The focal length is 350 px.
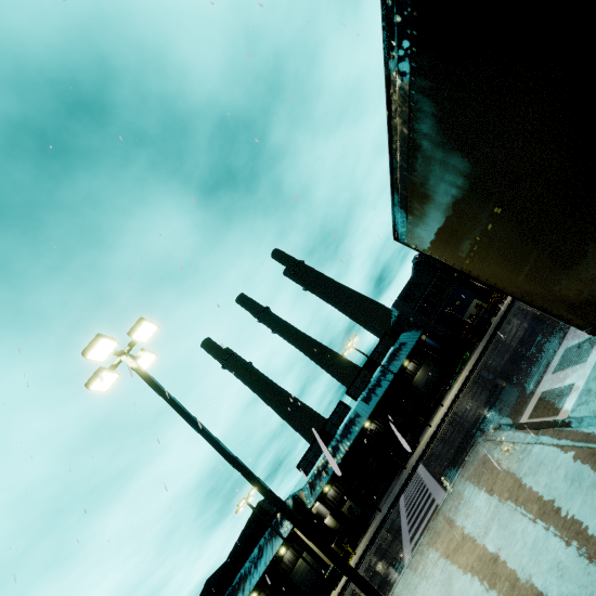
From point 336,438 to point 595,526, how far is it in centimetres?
4398

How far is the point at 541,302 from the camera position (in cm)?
430

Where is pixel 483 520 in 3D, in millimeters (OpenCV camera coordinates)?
(3777, 4483, 6958)

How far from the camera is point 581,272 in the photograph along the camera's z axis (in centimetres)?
336

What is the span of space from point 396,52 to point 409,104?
0.46 metres

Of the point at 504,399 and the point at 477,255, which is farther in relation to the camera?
the point at 504,399

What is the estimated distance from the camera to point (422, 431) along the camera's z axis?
38.8 meters

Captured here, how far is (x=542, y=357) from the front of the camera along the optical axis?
10773 mm

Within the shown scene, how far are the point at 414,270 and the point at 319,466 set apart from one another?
28137 mm

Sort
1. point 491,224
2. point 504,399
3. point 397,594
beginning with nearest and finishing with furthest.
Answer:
point 491,224
point 397,594
point 504,399

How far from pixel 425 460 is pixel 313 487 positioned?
872 inches

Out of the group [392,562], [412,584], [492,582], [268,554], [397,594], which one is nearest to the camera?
[492,582]

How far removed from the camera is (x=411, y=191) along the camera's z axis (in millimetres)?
3971

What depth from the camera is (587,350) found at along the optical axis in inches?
299

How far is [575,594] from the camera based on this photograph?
3.54 metres

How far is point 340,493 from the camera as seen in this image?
43175 mm

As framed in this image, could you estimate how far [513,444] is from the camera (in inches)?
309

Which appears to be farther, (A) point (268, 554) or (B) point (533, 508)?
(A) point (268, 554)

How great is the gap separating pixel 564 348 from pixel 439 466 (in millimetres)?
10303

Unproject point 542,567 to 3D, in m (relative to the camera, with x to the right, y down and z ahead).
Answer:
(3.08, 3.37, 4.31)

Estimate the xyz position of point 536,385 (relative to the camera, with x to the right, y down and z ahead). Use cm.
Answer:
(684, 247, 967)

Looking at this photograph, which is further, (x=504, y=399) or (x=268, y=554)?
(x=268, y=554)

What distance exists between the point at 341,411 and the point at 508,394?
39494 millimetres
